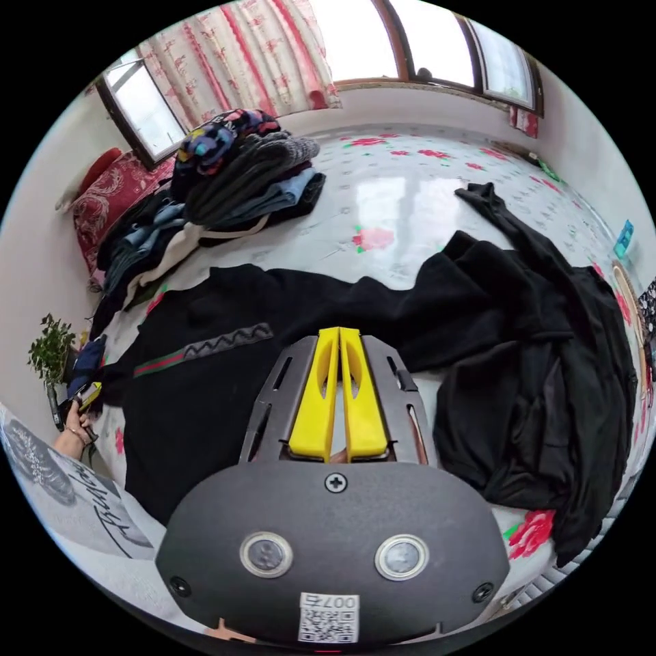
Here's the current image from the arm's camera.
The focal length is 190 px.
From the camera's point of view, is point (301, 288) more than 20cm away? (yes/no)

yes

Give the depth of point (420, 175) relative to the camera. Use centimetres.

46.2cm

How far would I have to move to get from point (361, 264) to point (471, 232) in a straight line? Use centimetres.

27.1cm

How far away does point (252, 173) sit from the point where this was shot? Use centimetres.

34.0cm

